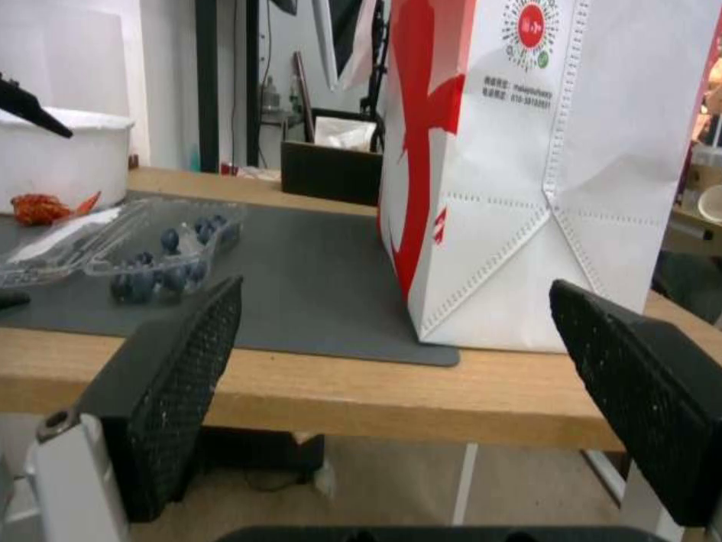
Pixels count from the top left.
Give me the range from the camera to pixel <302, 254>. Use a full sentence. The camera is separated from pixel <302, 254> by 46.7 cm.
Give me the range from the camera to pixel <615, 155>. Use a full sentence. The camera is separated from pixel <615, 155> by 28.3 cm.
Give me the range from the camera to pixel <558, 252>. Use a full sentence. The camera is separated from pixel <558, 252> by 30.2 cm.
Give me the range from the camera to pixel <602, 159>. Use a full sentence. The camera is separated from pixel <602, 159> by 28.4 cm.
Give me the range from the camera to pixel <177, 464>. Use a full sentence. The camera is separated from pixel <177, 464> by 8.0 cm.
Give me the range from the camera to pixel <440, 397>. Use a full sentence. The camera is separated from pixel <440, 397> by 26.1 cm.
